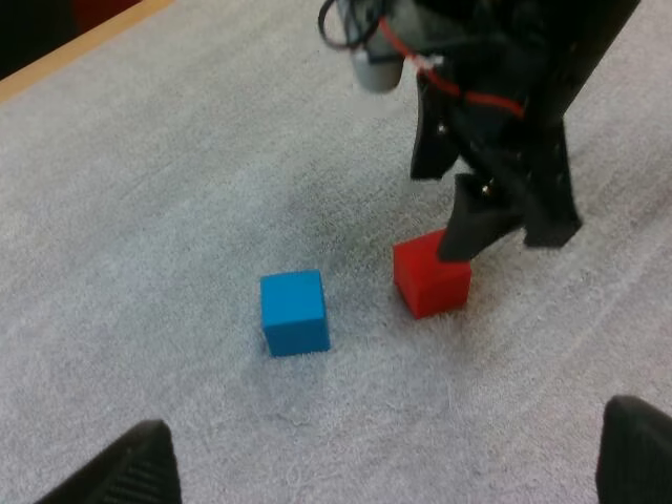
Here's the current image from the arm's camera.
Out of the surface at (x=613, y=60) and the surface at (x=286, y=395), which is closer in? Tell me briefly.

Should be the surface at (x=286, y=395).

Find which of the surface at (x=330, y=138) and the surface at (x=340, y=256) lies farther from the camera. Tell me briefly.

The more distant is the surface at (x=330, y=138).

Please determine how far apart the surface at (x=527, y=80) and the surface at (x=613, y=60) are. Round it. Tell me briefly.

38 cm

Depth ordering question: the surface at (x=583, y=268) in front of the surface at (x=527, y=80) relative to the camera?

no

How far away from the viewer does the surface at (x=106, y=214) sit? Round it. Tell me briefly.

Its depth is about 54 cm.

